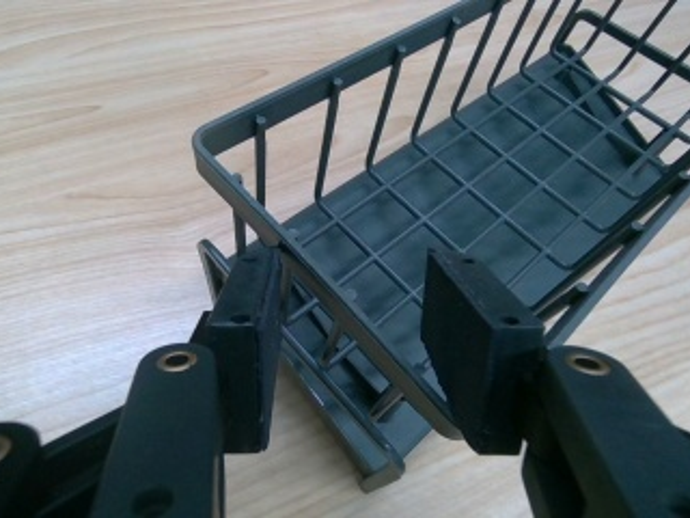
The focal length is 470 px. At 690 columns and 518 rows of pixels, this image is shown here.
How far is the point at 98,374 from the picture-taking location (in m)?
0.177

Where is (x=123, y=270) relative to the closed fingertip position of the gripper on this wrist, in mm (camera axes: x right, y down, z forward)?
(-99, -1, 87)

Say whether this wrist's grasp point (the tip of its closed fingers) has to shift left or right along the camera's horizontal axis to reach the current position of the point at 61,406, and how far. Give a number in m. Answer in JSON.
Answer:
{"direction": "left", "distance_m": 0.109}

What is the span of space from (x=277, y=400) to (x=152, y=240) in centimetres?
9.3

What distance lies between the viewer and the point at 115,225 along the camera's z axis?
210mm

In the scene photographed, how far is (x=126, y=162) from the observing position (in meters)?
0.228

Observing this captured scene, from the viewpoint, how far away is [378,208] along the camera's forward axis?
0.208 metres

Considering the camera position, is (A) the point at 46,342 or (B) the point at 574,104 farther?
(B) the point at 574,104

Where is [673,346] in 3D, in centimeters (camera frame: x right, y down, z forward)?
(15.1, 4.0, 22.7)

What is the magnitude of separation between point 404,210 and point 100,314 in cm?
13.8

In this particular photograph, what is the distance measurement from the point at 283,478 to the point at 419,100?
0.221m

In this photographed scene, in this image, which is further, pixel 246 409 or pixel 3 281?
pixel 3 281

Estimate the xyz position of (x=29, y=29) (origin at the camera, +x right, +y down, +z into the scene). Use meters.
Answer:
(-0.192, -0.140, 0.267)

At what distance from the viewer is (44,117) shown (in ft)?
0.769

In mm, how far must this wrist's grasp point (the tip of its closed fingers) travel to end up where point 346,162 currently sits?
151

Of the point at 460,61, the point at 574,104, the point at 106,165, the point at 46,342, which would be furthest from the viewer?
the point at 460,61

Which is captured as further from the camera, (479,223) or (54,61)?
(54,61)

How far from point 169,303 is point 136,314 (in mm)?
14

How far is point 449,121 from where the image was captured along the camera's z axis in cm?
24.9

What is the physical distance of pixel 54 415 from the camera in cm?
16.7

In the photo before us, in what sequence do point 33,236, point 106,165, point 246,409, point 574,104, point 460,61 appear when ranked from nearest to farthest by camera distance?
point 246,409 → point 33,236 → point 106,165 → point 574,104 → point 460,61

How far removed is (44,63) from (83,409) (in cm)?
20.4

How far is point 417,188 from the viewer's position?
220 mm

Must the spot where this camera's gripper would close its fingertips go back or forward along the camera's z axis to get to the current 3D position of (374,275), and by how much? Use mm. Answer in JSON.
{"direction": "forward", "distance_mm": 73}

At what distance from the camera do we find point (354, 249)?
0.191m

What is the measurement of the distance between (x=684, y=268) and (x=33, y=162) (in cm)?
33.4

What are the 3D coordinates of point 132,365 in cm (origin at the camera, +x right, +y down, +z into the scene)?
(-8.5, 4.3, 18.0)
